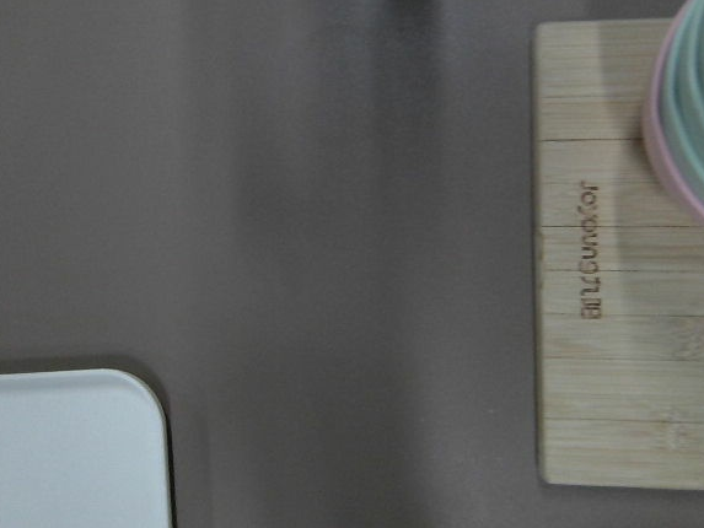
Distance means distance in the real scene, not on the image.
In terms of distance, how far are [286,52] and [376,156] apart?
0.263 feet

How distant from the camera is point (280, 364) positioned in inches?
12.63

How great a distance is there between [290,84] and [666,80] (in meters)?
0.190

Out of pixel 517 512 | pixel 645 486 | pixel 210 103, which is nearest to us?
pixel 645 486

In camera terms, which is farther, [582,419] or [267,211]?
[267,211]

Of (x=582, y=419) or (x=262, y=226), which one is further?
(x=262, y=226)

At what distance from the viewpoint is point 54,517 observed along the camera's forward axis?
33.2 centimetres

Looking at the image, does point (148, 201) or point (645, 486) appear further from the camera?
point (148, 201)

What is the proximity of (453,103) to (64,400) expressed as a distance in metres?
0.282

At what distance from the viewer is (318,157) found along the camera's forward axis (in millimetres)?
321

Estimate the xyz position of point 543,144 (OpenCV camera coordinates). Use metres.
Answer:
(0.099, -0.062, 0.293)

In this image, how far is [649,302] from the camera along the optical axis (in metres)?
0.287

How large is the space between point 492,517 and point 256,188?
0.729ft

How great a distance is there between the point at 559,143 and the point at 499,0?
0.296ft

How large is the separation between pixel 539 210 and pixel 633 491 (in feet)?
0.512

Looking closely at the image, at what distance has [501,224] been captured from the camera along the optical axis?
1.019ft

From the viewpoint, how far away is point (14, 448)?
33.5cm

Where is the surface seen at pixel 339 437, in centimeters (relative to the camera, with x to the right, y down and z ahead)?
(-0.7, 9.6, 31.7)

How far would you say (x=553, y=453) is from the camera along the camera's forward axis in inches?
11.44

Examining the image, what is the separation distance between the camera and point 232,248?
325 millimetres

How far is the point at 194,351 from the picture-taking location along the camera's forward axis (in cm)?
32.6

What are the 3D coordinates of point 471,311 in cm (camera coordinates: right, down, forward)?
(6.5, 2.6, 31.1)

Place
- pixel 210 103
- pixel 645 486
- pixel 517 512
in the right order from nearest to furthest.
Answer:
pixel 645 486 → pixel 517 512 → pixel 210 103
